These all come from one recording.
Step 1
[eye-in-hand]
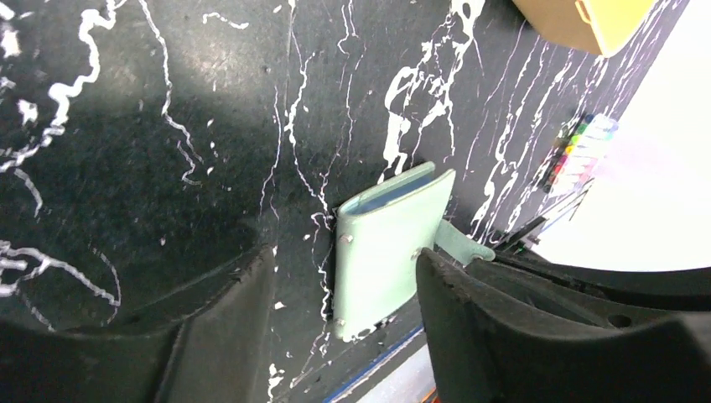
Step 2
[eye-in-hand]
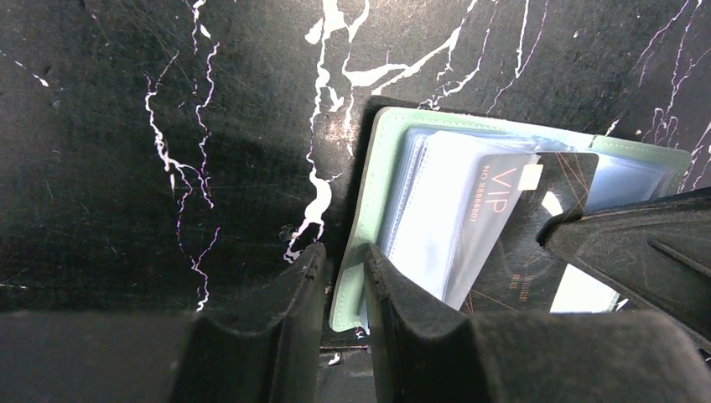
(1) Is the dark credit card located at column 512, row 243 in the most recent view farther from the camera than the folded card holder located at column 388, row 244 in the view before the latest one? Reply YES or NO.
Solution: NO
